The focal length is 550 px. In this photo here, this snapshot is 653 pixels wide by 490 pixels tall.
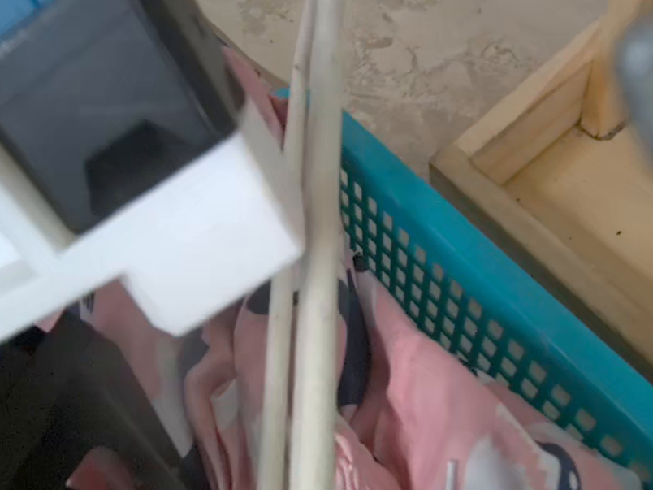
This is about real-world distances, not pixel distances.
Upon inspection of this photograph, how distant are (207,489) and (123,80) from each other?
13.3 cm

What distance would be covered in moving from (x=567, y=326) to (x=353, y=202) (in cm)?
11.2

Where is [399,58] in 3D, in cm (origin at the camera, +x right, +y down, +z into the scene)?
(5.0, -11.9, 40.9)

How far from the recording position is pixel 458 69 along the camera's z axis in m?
0.39

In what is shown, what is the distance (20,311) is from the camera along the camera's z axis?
0.09 metres

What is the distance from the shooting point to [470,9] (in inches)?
16.32

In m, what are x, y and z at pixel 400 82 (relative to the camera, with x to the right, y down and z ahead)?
(0.050, -0.102, 0.399)

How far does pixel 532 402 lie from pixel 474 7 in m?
0.29

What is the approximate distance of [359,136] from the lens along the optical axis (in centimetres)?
24.5

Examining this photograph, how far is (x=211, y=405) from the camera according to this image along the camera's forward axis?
0.17 meters

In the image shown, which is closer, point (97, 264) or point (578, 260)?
point (97, 264)

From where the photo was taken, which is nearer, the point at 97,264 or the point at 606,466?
the point at 97,264

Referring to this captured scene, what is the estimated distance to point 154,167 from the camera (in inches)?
3.30

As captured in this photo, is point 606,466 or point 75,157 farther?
point 606,466

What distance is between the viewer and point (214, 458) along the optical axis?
169 mm

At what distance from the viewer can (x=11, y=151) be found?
81mm

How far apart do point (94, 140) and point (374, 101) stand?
1.082 ft
